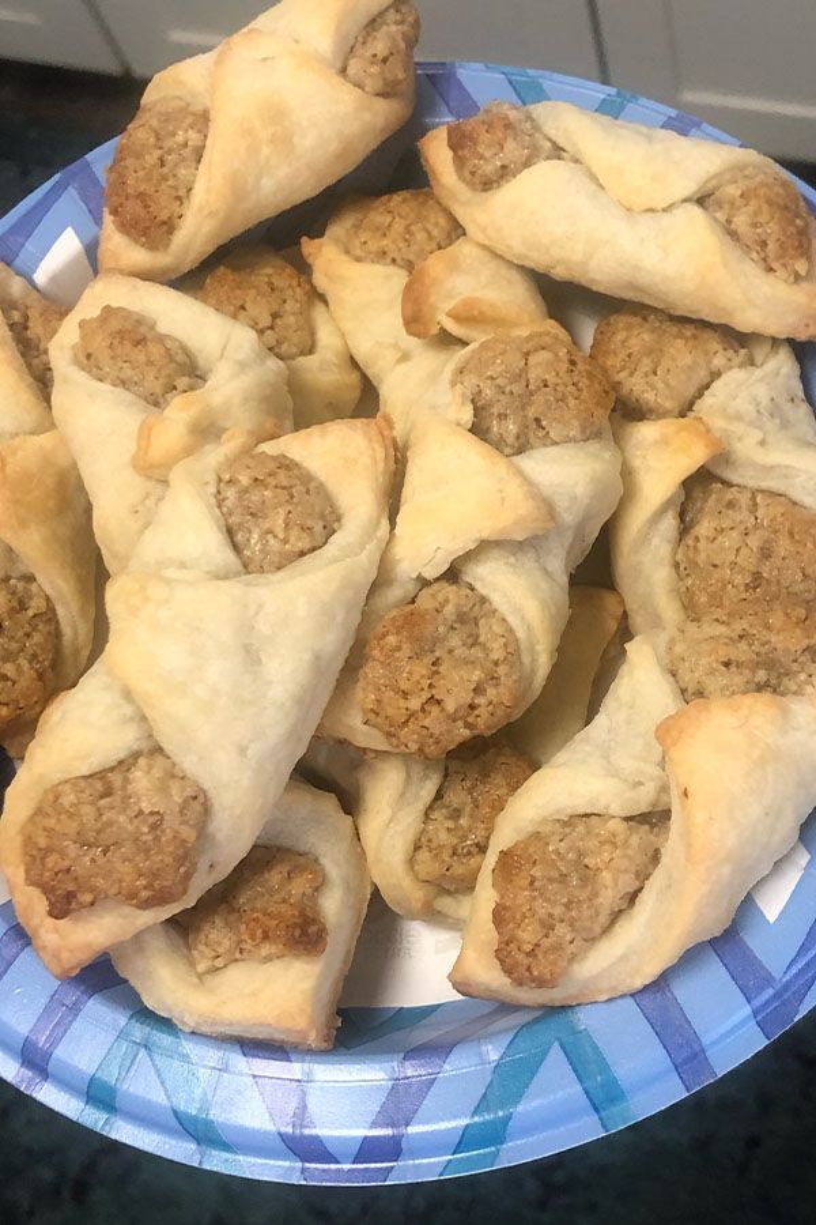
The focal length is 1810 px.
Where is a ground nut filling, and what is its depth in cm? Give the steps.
Position in the image: (116, 836)
Edge pixels: (26, 875), (206, 796)
Size in the image = sqrt((206 - 26)^2 + (875 - 796)^2) = 197 px
True size: about 3.3 cm
Depth = focal length * true size / size in the image = 1810 * 3.3 / 197 = 30.3 cm
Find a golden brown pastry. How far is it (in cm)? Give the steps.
Position in the image: (482, 545)
Edge pixels: (404, 749), (563, 332)
Size in the image = sqrt((563 - 404)^2 + (749 - 332)^2) = 446 px
True size: about 7.9 cm
Depth = focal length * true size / size in the image = 1810 * 7.9 / 446 = 32.1 cm
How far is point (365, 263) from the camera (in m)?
0.367
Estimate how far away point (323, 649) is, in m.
0.312
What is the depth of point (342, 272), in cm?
36.3
